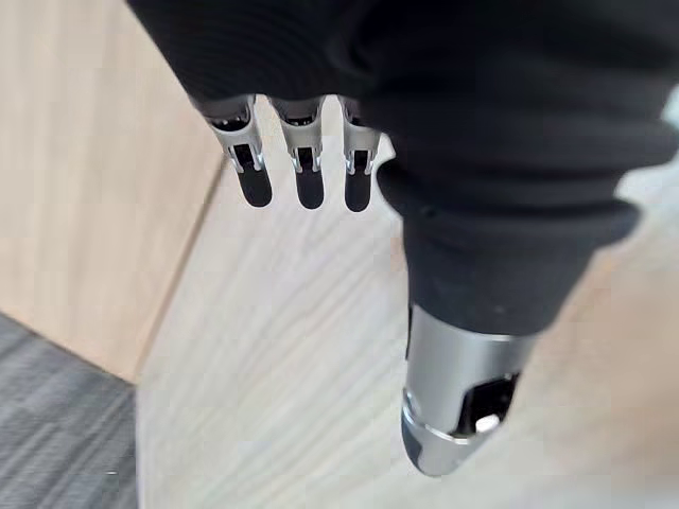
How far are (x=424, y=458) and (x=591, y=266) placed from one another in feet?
0.450

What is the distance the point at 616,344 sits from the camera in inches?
5.97

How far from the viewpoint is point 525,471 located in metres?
0.176

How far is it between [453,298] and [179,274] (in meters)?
0.695

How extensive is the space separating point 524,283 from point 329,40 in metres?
0.054

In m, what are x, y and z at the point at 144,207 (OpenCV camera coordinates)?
(-0.359, -0.099, 0.562)

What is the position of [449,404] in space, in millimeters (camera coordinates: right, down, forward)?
(22, 31, 71)

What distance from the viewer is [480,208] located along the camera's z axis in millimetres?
54

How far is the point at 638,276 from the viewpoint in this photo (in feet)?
0.483

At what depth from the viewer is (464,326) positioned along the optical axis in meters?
0.065

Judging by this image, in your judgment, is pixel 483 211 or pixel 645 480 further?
pixel 645 480

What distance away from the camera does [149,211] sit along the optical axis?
1.865ft

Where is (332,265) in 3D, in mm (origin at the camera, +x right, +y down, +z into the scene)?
(-16, 1, 301)

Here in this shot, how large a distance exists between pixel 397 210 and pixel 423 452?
0.059m

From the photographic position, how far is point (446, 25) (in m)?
0.041

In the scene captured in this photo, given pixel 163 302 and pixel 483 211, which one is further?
pixel 163 302

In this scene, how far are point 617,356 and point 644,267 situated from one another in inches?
1.68

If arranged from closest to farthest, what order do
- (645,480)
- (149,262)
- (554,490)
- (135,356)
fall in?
(645,480) < (554,490) < (149,262) < (135,356)

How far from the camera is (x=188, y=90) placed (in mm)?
75

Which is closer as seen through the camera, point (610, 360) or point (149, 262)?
point (610, 360)

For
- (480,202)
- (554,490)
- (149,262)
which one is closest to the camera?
(480,202)

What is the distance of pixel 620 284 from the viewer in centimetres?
15.2
